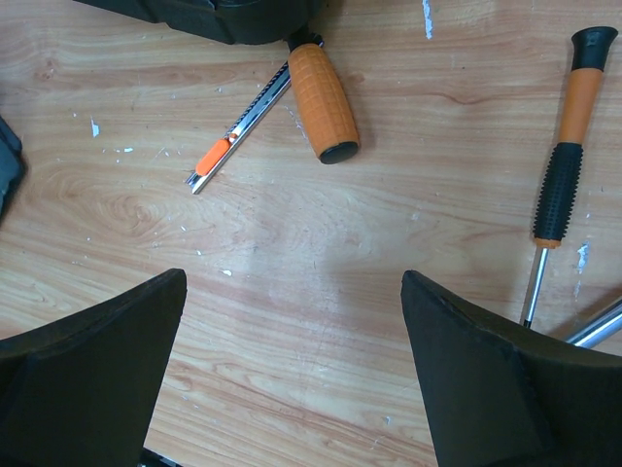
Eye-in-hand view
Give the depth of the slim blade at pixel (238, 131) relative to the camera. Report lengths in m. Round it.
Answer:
0.24 m
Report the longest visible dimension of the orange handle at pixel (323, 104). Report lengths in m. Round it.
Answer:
0.07 m
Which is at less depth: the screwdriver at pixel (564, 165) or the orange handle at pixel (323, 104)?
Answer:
the screwdriver
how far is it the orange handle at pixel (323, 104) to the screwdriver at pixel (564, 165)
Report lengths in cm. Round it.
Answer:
11 cm
